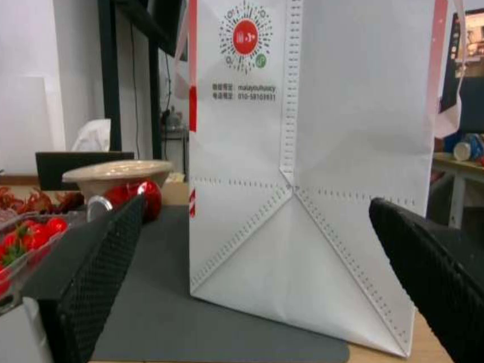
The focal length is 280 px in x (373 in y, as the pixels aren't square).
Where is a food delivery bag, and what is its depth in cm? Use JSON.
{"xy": [310, 157], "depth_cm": 22.4}
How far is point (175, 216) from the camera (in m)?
0.533
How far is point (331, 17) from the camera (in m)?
0.207
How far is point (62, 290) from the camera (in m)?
0.069
